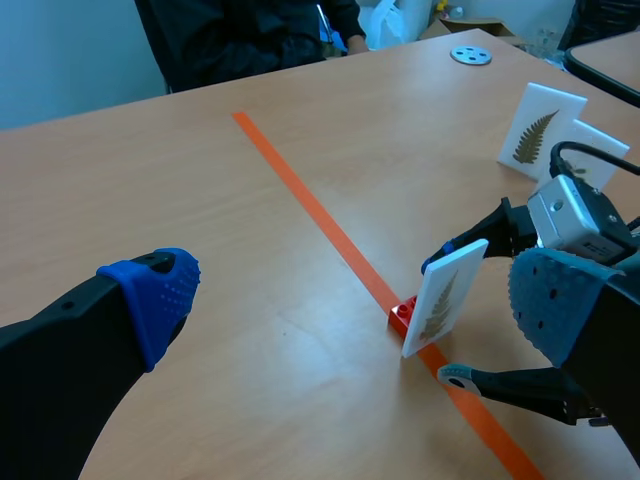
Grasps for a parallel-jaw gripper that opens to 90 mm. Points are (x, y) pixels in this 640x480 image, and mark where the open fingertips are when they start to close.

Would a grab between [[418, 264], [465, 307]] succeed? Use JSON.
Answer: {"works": true}

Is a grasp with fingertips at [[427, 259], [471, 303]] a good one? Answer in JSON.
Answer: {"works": true}

